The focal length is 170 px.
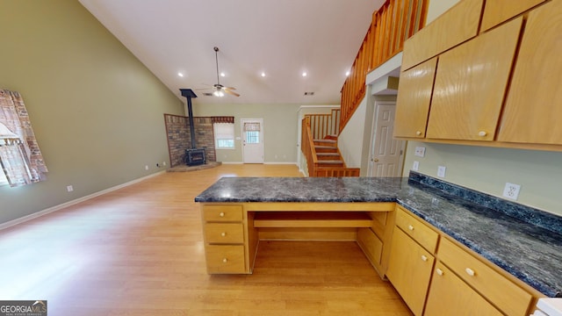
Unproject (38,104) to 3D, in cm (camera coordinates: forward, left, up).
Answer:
(277, 401, 88)

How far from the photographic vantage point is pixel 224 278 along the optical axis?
1.67 m

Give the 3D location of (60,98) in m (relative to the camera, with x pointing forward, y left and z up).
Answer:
(3.04, 4.02, 1.08)

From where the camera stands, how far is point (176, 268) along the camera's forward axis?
1787 mm

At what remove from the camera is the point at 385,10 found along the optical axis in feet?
8.20

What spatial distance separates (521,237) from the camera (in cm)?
92

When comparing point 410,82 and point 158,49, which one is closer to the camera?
point 410,82

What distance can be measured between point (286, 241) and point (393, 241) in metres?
1.23

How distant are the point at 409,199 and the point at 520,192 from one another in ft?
2.01

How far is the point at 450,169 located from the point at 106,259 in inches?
146

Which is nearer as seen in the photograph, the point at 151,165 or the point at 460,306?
the point at 460,306

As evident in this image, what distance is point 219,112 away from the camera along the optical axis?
6.89 meters

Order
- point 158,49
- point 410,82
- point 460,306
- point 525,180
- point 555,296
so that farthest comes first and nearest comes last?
point 158,49 → point 410,82 → point 525,180 → point 460,306 → point 555,296

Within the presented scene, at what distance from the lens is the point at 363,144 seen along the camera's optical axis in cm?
311

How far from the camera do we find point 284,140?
7.00 m

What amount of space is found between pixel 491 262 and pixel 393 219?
2.23 ft

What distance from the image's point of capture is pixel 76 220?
265 cm

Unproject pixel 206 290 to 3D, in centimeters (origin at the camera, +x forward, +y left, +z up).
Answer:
(155, 69, -122)

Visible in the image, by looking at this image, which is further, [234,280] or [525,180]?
[234,280]

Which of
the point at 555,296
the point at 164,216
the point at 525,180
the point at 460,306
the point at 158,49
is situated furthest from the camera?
the point at 158,49

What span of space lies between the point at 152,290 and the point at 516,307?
2.38m

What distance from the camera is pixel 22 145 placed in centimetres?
256

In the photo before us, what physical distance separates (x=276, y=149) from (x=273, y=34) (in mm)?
4101
